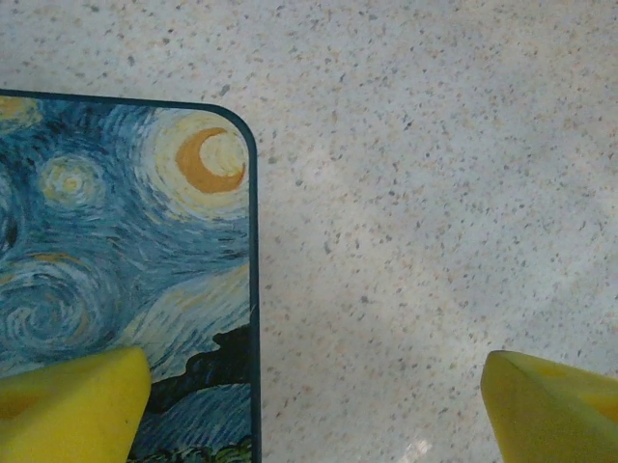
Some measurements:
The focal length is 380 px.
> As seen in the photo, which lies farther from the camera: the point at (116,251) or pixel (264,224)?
It would be pixel (264,224).
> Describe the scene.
A flat item with rounded corners and a swirling, painted night-sky design lies on a pale speckled surface. Two yellow gripper fingers reach in from the lower left and lower right. The rest of the surface in view is empty.
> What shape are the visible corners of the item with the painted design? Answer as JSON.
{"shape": "rounded"}
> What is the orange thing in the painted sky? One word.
Moon
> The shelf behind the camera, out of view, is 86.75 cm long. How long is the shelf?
The shelf is 86.75 cm long.
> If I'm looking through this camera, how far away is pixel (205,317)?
Looks like 10.0 cm.
